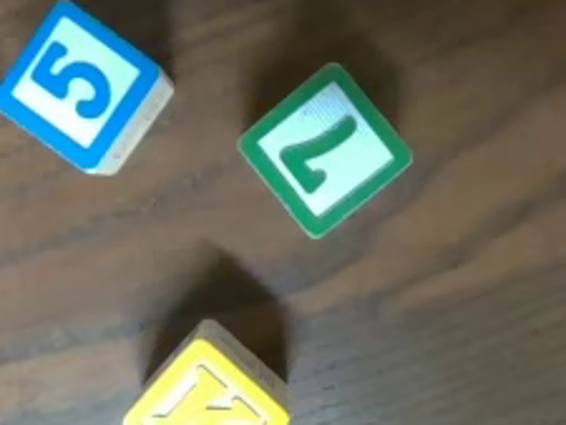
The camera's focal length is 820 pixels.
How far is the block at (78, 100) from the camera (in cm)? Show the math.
True span ≈ 3.0 cm
Edge pixels: (46, 145), (123, 39)
Apparent span = √((123 − 46)² + (145 − 39)²) = 131 px
Distance = focal length × true span / apparent span = 820 × 3.0 / 131 = 18.8 cm
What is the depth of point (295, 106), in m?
0.19
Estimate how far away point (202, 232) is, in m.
0.22
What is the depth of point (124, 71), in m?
0.19
